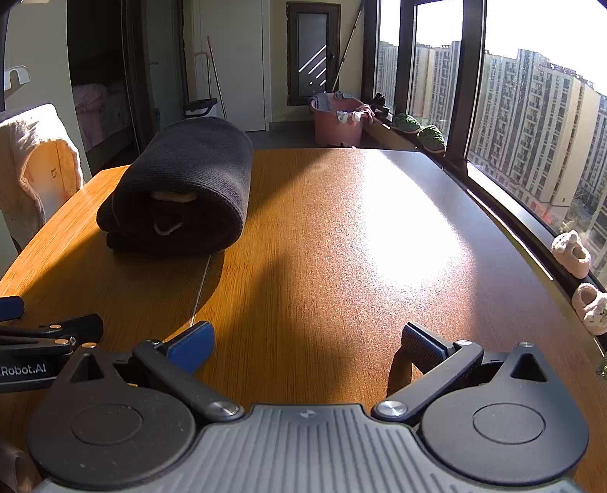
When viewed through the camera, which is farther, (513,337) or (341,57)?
(341,57)

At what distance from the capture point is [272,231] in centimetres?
23.9

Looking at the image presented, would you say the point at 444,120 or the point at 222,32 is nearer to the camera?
the point at 444,120

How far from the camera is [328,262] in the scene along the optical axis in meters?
0.208

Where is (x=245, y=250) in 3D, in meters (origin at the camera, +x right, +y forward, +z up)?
(-0.045, 0.219, -0.003)

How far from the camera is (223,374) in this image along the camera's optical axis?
0.136m

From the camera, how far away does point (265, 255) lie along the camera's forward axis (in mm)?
214

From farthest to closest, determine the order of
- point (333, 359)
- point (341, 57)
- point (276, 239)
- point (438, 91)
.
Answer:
point (341, 57) > point (438, 91) > point (276, 239) > point (333, 359)

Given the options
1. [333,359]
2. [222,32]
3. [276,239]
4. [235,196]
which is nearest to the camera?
[333,359]

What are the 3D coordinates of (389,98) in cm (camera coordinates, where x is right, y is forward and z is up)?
(66.4, 196.9, 116.5)

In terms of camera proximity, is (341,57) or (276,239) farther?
(341,57)

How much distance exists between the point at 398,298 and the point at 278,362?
0.090 m

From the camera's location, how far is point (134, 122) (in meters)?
1.292

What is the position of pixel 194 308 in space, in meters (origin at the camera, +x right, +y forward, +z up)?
(-0.070, 0.171, -0.039)

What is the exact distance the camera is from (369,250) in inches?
8.67

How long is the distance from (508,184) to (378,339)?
119.3cm

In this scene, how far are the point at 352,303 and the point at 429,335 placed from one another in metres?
0.072

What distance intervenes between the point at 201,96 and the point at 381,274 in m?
2.394

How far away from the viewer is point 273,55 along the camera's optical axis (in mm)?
2026

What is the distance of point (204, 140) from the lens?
0.219m

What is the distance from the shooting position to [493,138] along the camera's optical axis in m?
0.993

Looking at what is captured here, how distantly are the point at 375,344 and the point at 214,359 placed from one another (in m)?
0.091

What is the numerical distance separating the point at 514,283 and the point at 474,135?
1.245 metres
